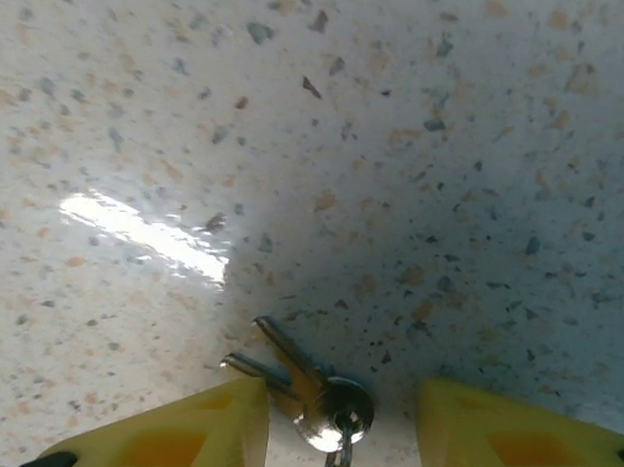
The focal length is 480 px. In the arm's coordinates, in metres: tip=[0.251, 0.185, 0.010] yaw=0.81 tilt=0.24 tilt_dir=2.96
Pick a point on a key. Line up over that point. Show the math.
Key: at (328, 408)
Spot straight below the gripper: (341, 400)
Offset right in the picture ≈ -0.002 m
Offset up in the picture ≈ -0.002 m
Picture right, in the arm's axes = (cos(yaw), sin(yaw)) = (cos(0.81), sin(0.81)) = (0.689, 0.724)
Picture up, in the arm's axes = (-sin(yaw), cos(yaw)) = (-0.724, 0.689)
Move = offset right · picture right + offset up · picture up = -0.002 · (0.689, 0.724) + (-0.002) · (-0.724, 0.689) = (0.000, -0.003) m
Goal = tip + move = (0.251, 0.185) + (0.000, -0.003) = (0.251, 0.182) m
Length of the move = √(0.000² + (-0.003)²) = 0.003 m
Already lined up (within 0.02 m)? 0.003 < 0.02, so yes
